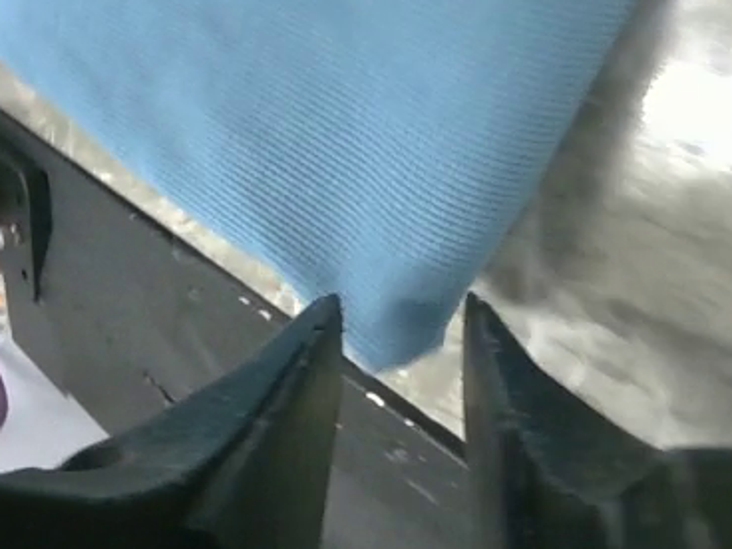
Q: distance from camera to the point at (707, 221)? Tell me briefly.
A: 14.1cm or so.
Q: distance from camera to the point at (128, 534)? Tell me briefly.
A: 5.5cm or so.
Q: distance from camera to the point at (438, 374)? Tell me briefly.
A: 20.8cm or so.
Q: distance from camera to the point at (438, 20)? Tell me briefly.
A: 14.6cm or so.
